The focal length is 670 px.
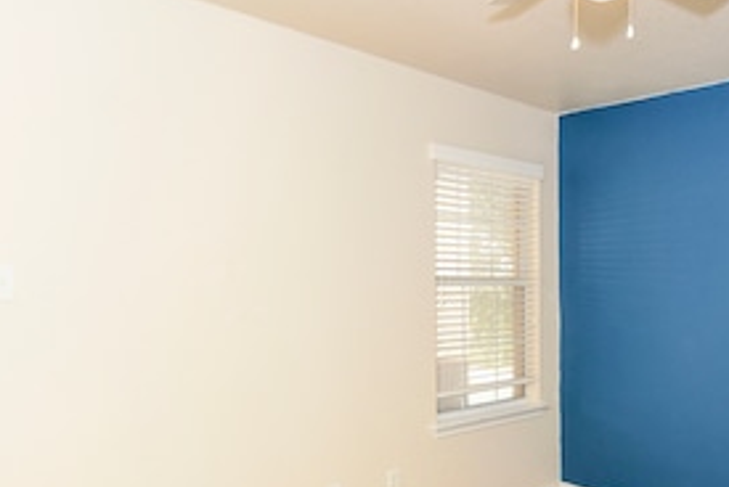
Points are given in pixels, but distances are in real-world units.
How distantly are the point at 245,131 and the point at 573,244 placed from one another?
2.26m

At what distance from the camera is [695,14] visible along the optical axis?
2.63m

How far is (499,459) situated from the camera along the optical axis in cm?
384

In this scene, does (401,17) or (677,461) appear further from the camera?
(677,461)

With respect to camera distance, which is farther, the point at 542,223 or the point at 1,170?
the point at 542,223

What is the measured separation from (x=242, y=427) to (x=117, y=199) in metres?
1.03

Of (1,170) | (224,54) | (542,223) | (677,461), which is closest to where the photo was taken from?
(1,170)

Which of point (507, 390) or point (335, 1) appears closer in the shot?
point (335, 1)

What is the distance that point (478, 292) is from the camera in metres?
3.92

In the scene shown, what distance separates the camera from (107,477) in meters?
2.58

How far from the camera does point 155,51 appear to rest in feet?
9.18

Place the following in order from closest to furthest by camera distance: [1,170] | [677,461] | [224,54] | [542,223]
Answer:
[1,170], [224,54], [677,461], [542,223]

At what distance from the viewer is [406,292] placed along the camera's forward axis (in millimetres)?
3498

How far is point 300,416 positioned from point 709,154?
2586mm

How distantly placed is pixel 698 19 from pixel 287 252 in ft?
6.63

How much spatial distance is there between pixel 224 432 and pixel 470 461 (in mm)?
1524

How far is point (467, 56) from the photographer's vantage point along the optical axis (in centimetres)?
332

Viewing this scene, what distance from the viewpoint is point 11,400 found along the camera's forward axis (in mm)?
2433

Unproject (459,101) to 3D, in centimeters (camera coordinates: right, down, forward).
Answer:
(57, -78, 379)

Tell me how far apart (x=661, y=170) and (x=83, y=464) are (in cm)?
322

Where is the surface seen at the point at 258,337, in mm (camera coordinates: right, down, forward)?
(-425, 418, 2977)

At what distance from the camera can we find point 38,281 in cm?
251

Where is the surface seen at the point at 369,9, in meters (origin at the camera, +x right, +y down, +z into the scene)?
(0.05, -0.94, 2.84)
